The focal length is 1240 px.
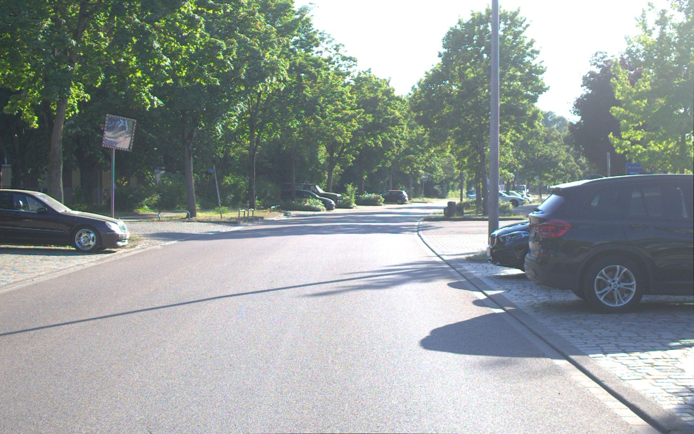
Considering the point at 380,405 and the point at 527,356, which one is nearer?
the point at 380,405

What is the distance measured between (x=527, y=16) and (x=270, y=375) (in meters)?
54.5

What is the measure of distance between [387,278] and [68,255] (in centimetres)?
981

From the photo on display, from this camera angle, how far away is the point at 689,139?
132 feet

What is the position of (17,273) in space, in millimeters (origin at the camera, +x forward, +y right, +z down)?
(22186, -5859, 1088)

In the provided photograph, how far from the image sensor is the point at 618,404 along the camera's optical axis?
29.7 feet

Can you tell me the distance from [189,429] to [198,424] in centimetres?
8

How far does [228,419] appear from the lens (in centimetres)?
831

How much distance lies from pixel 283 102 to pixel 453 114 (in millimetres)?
12080

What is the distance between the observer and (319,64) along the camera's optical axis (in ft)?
228

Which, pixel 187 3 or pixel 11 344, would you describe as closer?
pixel 11 344

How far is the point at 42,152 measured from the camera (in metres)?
60.0

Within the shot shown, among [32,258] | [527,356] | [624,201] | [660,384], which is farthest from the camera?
[32,258]

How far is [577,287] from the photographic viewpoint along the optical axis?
1497 centimetres

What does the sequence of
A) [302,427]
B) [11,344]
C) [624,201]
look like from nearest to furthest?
1. [302,427]
2. [11,344]
3. [624,201]

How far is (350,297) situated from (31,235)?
585 inches

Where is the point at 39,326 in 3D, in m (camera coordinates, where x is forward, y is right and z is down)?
(14.13, -3.48, 1.29)

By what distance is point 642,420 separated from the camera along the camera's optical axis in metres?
8.47

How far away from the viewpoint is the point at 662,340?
40.5 feet

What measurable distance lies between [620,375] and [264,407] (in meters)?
3.19

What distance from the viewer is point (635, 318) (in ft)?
47.2

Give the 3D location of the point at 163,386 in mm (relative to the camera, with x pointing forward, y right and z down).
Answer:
(9545, -1397, 1327)

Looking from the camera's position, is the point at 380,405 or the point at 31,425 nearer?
the point at 31,425
